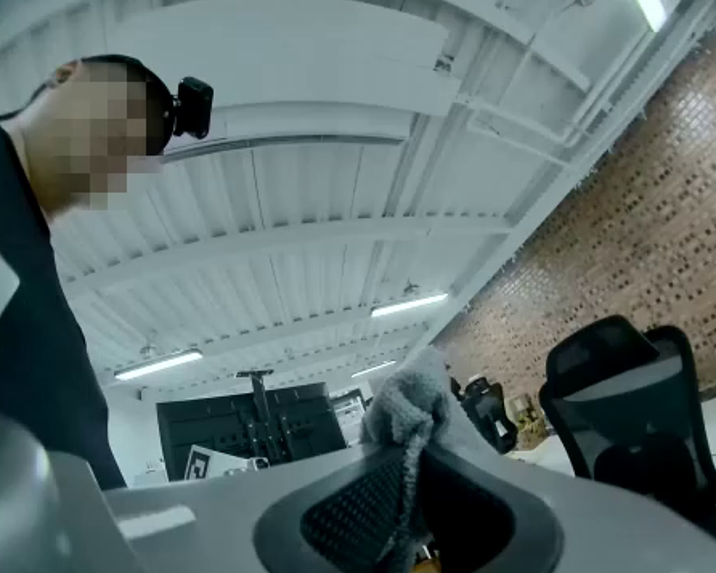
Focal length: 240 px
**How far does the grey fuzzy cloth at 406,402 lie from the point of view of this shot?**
0.10 m

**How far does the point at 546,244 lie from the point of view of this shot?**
2.27 m

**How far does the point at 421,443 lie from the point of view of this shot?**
0.09 m

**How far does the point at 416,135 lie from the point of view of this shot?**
1.69 m

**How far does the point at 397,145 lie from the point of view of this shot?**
1.45 m

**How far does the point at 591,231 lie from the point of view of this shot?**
1.73 m

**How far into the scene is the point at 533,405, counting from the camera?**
2.50 m

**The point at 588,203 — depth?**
1.73 m

